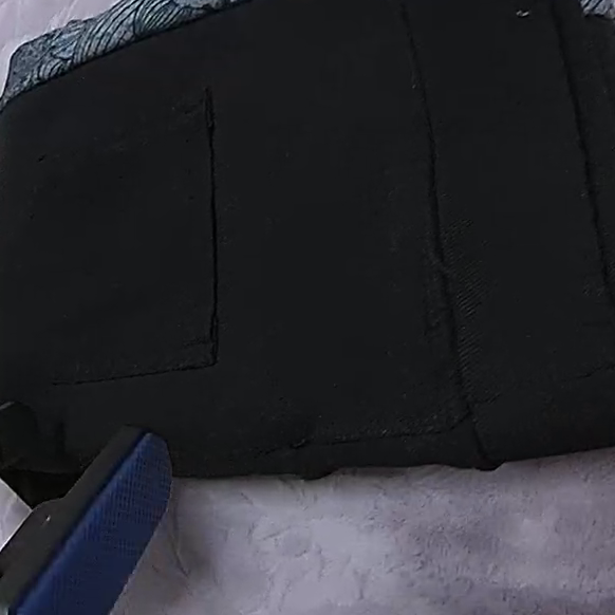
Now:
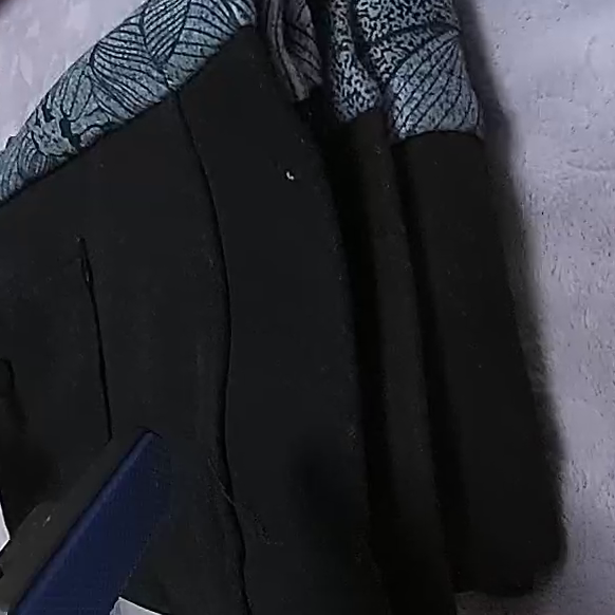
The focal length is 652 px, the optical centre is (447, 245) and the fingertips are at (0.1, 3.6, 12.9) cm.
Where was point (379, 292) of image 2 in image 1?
[588, 105]
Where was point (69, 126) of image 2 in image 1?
out of view
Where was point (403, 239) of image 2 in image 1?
[599, 73]
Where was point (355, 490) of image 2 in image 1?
[590, 252]
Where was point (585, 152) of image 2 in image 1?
out of view
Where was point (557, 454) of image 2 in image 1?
out of view
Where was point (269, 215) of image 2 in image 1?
[494, 43]
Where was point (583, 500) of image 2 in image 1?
out of view
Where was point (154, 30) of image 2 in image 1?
out of view
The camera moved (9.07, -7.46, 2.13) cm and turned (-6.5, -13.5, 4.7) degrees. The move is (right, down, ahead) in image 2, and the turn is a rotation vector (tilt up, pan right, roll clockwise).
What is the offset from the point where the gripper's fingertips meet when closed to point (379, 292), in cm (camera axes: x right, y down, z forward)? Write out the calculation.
Match in image 1: (588, 105)
Lens distortion: small
Without the rotation = (588, 105) rotated by (6.5, 13.5, -4.7) degrees = (752, -10)
Shift in x = 752 - 379 = 373 px
Pixels from centre = 752 - 447 = 305 px
Depth = (focal length × move right - pixels from centre × move ahead) / shift = (652 × 9.07 - 305 × 2.13) / 373 = (5913.64 - 649.65) / 373 = 5263.99 / 373 = 14.1 cm
Right of the camera = (x - centre x) × depth / focal length = (379 - 447) × 14.1 / 652 = -1.5 cm
Down from the camera = (y - centre y) × depth / focal length = (292 - 245) × 14.1 / 652 = 1.0 cm
Offset = (right, down, depth) - fingertips = (-1.5, 1.0, 14.1) - (0.1, 3.6, 12.9) = (-1.6, -2.6, 1.2) cm
Between the fingers? no
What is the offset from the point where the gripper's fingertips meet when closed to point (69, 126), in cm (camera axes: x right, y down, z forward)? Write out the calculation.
Match in image 1: out of view, so can't triangulate
Depth ≈ 19.1 cm
Right of the camera ≈ -12.8 cm
Down from the camera ≈ -4.0 cm
Offset = (right, down, depth) - fingertips = (-12.8, -4.0, 19.1) - (0.1, 3.6, 12.9) = (-12.9, -7.6, 6.2) cm
Between the fingers? no
